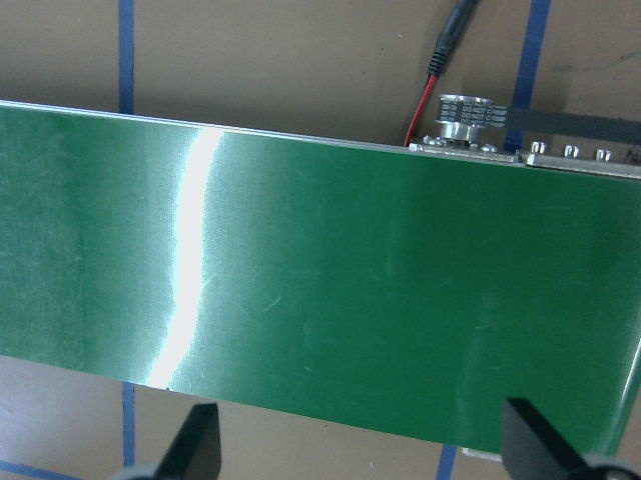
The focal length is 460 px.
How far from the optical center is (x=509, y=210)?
0.214 m

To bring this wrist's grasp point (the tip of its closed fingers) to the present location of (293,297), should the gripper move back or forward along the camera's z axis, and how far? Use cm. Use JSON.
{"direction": "forward", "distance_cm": 8.3}

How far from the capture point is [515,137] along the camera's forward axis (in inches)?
10.58

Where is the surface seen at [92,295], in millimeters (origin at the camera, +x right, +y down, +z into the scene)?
(-133, 33, 262)

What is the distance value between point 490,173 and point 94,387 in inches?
13.09

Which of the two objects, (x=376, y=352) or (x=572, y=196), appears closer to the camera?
(x=572, y=196)

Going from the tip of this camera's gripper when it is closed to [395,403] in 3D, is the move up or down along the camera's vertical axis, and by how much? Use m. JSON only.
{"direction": "down", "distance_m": 0.029}

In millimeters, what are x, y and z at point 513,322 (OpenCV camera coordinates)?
(92, 42, 228)

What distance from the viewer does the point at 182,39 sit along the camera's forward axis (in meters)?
0.285

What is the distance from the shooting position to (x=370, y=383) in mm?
248

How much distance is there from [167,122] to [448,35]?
0.158 m

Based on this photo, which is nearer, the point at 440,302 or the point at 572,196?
the point at 572,196

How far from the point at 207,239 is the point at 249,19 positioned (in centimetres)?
13.7

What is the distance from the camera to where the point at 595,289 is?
217 mm

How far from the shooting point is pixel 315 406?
0.256 metres

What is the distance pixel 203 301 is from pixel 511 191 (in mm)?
166

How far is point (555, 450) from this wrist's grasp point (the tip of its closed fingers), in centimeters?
6.6

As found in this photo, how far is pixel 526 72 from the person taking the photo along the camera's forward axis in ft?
0.853

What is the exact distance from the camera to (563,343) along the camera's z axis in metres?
0.226

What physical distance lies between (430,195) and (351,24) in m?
0.120

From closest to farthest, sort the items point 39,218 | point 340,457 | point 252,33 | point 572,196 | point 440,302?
point 572,196 → point 440,302 → point 39,218 → point 252,33 → point 340,457

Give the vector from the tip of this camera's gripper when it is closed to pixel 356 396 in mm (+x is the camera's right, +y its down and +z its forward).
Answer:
(5, 27, 91)

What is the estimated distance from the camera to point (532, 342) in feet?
0.750

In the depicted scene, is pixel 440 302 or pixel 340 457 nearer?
pixel 440 302

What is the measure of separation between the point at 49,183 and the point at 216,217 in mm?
96

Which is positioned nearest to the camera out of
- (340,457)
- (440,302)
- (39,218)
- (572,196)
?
(572,196)

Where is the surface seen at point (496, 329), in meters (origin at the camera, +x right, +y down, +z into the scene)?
(0.084, 0.046, 0.230)
